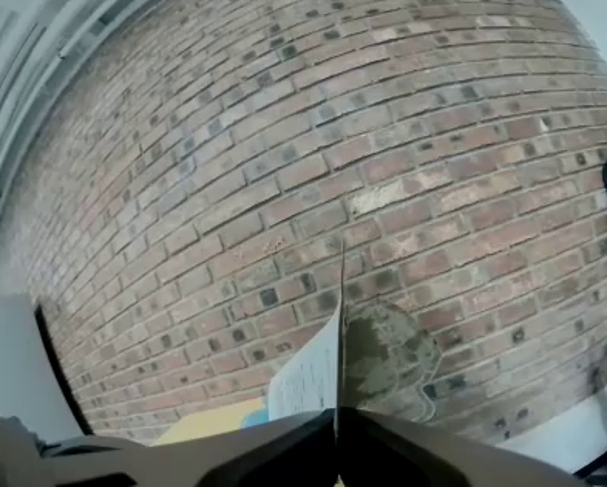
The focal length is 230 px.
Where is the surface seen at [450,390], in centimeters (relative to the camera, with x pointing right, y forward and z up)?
(34.8, 41.4, -34.3)

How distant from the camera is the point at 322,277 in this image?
0.515 m

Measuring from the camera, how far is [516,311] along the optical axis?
0.388 meters

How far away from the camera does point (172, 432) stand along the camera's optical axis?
50.8 centimetres

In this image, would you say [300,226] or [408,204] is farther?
[300,226]

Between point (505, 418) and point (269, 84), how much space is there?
1083 mm

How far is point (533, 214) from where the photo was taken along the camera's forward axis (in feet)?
1.295

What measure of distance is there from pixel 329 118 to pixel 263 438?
595 millimetres

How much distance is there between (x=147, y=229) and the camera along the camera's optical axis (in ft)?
2.163

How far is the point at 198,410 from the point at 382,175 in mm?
838

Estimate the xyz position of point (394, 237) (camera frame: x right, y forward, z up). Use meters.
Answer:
(0.193, 0.479, 0.018)

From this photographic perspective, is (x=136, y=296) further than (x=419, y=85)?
Yes

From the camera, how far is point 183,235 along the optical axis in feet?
2.031

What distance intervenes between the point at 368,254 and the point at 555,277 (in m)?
0.474

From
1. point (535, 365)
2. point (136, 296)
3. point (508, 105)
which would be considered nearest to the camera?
point (535, 365)

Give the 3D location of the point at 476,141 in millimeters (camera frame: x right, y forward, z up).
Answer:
(378, 441, 254)

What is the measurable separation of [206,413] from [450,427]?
2.306 ft

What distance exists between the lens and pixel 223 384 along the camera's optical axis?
22.55 inches

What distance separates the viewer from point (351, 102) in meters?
0.522

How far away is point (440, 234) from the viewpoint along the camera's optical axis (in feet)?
1.484

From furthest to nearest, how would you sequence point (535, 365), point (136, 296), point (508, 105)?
point (136, 296) > point (508, 105) > point (535, 365)

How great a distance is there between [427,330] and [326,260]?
27.7 centimetres

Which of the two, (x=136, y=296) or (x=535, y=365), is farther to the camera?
(x=136, y=296)
